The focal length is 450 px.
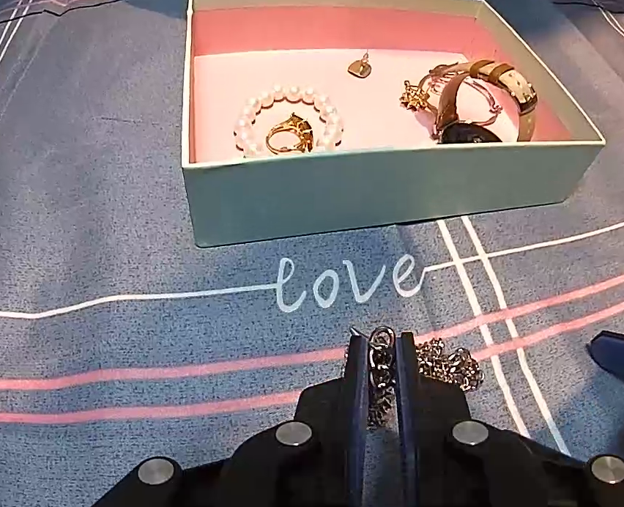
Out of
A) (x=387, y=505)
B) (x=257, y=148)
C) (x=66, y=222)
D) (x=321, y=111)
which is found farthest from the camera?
(x=321, y=111)

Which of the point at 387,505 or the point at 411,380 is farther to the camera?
the point at 387,505

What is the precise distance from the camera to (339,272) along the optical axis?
0.187 metres

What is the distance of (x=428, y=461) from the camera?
0.244 ft

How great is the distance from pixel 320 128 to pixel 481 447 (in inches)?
7.74

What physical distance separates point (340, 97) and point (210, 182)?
5.14 inches

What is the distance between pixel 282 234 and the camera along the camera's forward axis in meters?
0.192

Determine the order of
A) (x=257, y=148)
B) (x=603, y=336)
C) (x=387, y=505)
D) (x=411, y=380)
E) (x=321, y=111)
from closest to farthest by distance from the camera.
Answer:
(x=411, y=380) → (x=387, y=505) → (x=603, y=336) → (x=257, y=148) → (x=321, y=111)

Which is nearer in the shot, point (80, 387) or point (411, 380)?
point (411, 380)

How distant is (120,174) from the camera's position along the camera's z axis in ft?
0.677

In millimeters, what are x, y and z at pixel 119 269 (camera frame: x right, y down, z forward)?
(-82, 7, 178)

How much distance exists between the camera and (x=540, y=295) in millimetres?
186

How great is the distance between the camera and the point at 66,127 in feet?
0.747

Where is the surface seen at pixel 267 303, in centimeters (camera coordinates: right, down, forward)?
(-1.7, 1.9, 17.4)

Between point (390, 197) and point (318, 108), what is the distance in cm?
8.5

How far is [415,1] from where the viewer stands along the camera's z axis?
0.842 feet

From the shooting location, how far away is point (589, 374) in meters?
0.163

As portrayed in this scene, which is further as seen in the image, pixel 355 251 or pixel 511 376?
pixel 355 251

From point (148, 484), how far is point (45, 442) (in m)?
0.099

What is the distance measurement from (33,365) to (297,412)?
123 mm

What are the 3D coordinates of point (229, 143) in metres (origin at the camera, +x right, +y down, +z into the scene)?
(-0.043, -0.055, 0.224)

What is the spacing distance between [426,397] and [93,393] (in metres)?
0.121

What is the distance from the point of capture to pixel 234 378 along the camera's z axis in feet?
0.512
